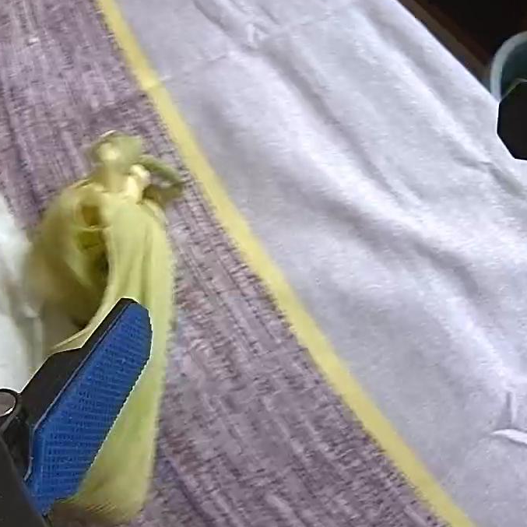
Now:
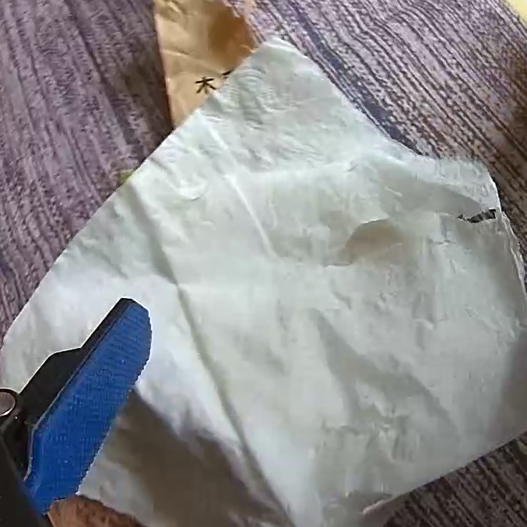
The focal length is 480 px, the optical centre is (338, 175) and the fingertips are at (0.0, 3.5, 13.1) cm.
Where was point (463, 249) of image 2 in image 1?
[9, 313]
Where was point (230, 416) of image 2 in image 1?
out of view
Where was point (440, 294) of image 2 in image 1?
out of view
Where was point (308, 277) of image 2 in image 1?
out of view
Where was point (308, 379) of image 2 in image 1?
out of view
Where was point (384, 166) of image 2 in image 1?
out of view
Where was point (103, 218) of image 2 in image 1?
out of view
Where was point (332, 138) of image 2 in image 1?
out of view
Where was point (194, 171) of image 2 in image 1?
out of view
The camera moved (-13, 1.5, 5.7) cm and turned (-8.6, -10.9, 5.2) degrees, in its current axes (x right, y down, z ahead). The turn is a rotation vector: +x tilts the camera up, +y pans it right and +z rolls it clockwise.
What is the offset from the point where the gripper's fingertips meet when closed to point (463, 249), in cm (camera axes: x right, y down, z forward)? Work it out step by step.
Match in image 1: (9, 313)
Lens distortion: too large to triangulate
Depth by eye ≈ 13.2 cm
Right of the camera = (x - centre x) * depth / focal length = (463 - 338) * 13.2 / 480 = 3.4 cm
Down from the camera = (y - centre y) * depth / focal length = (249 - 175) * 13.2 / 480 = 2.0 cm
From the fingertips = (right, down, depth) - fingertips = (3.4, 2.0, 13.2) - (0.0, 3.5, 13.1) = (3.4, -1.5, 0.1) cm
Between the fingers? maybe
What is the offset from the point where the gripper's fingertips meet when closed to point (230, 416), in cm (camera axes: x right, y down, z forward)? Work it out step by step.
Match in image 1: out of view, so can't triangulate
Depth by eye ≈ 11.1 cm
Right of the camera ≈ -2.8 cm
Down from the camera ≈ 6.2 cm
From the fingertips = (right, down, depth) - fingertips = (-2.8, 6.2, 11.1) - (0.0, 3.5, 13.1) = (-2.8, 2.7, -2.0) cm
Between the fingers? no
